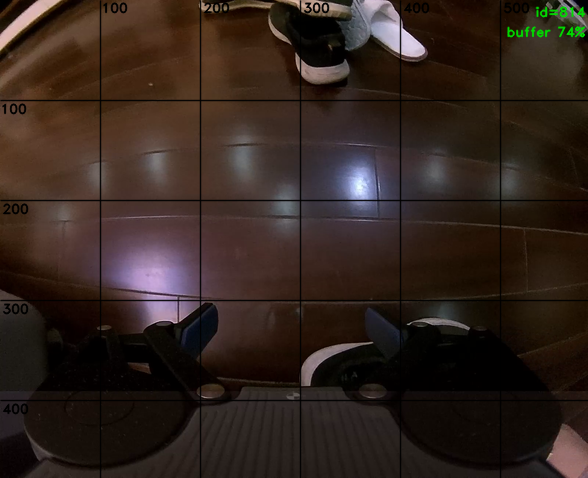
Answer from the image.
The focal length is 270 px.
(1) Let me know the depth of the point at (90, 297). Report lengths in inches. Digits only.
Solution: 14.5
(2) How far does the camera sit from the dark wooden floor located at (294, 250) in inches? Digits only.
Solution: 14.4
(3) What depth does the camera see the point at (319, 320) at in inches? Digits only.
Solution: 14.0
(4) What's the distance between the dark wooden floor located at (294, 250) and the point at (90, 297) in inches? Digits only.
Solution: 14.1
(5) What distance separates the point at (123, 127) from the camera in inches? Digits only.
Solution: 15.5
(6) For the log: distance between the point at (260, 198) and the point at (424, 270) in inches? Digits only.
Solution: 9.9
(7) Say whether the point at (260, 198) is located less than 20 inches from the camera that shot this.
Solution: Yes
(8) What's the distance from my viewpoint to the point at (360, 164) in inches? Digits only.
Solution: 14.8
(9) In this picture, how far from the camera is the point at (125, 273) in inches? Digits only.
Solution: 14.5
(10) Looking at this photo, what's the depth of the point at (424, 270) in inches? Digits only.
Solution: 14.0
